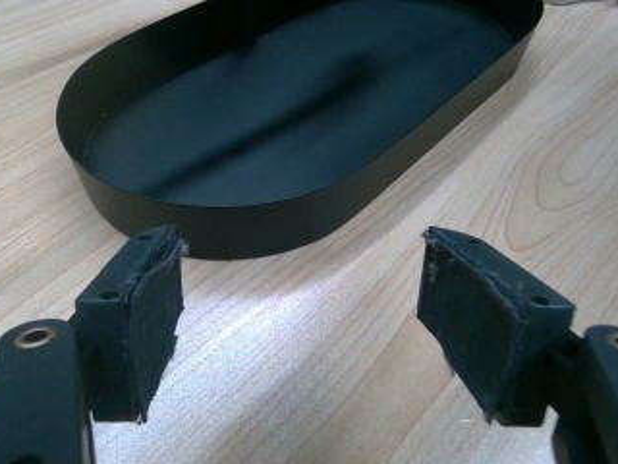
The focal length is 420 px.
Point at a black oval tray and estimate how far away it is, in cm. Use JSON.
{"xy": [244, 120], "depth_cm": 21.9}
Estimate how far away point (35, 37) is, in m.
0.288
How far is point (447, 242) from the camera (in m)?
0.087
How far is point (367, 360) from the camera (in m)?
0.139
